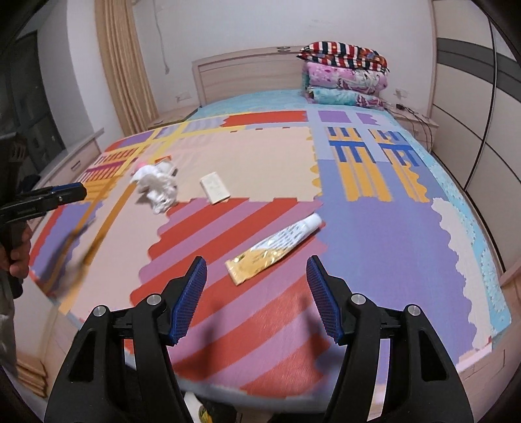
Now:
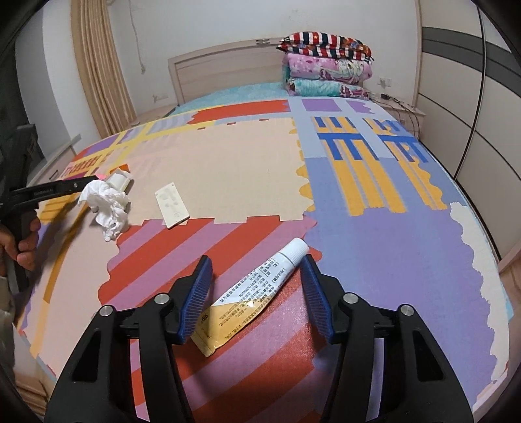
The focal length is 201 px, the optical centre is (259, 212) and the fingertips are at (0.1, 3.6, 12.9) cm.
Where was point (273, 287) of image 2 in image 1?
[293, 242]
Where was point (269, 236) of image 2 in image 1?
[289, 211]
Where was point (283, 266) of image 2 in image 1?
[302, 229]
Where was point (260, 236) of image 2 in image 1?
[282, 211]
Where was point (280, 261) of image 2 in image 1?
[300, 226]
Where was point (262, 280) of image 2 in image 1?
[287, 237]
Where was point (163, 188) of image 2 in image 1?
[207, 175]
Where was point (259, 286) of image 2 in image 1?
[284, 240]
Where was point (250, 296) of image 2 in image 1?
[276, 246]
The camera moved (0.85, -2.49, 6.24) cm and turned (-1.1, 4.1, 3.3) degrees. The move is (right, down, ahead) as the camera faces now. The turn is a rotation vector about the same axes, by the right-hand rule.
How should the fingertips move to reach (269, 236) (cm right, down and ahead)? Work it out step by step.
Same point in image 1: (289, 211)
Lens distortion: small
With the camera's turn undone = (289, 211) rotated by (1.1, -4.1, -3.3) degrees = (274, 206)
Disparity in y = 206 - 236 = -30 px
Pixels from centre = 206 - 212 = -6 px
Depth = (focal length · move down - pixels from centre · move ahead) / disparity = (201 · (-2.49) - (-6) · 6.24) / (-30) = (-500.49 - (-37.44)) / (-30) = -463.05 / (-30) = 15.4 cm
Right of the camera = (x - centre x) · depth / focal length = (269 - 259) · 15.4 / 201 = 0.8 cm
Down from the camera = (y - centre y) · depth / focal length = (236 - 212) · 15.4 / 201 = 1.8 cm
From the fingertips = (right, down, depth) - fingertips = (0.8, 1.8, 15.4) - (0.1, 3.6, 12.9) = (0.7, -1.8, 2.5) cm
Would closing now pinch that exact spot? no
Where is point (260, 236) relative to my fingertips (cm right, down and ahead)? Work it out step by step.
Same point in image 1: (282, 211)
Lens distortion: small
With the camera's turn undone = (282, 211) rotated by (1.1, -4.1, -3.3) degrees = (267, 206)
Disparity in y = 206 - 236 = -30 px
Pixels from centre = 206 - 212 = -6 px
Depth = (focal length · move down - pixels from centre · move ahead) / disparity = (201 · (-2.49) - (-6) · 6.24) / (-30) = (-500.49 - (-37.44)) / (-30) = -463.05 / (-30) = 15.4 cm
Right of the camera = (x - centre x) · depth / focal length = (260 - 259) · 15.4 / 201 = 0.1 cm
Down from the camera = (y - centre y) · depth / focal length = (236 - 212) · 15.4 / 201 = 1.8 cm
From the fingertips = (right, down, depth) - fingertips = (0.1, 1.8, 15.4) - (0.1, 3.6, 12.9) = (0.0, -1.8, 2.5) cm
Would closing now pinch that exact spot? no
